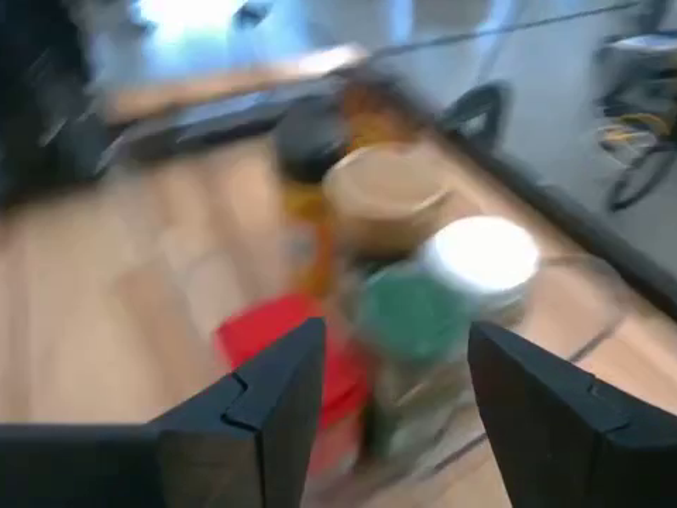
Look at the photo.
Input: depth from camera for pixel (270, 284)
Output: approx. 0.336 m
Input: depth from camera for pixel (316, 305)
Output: approx. 0.212 m
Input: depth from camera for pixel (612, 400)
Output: approx. 0.064 m
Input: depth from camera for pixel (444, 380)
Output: approx. 0.179 m
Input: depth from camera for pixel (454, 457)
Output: approx. 0.241 m
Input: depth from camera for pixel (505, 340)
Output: approx. 0.088 m
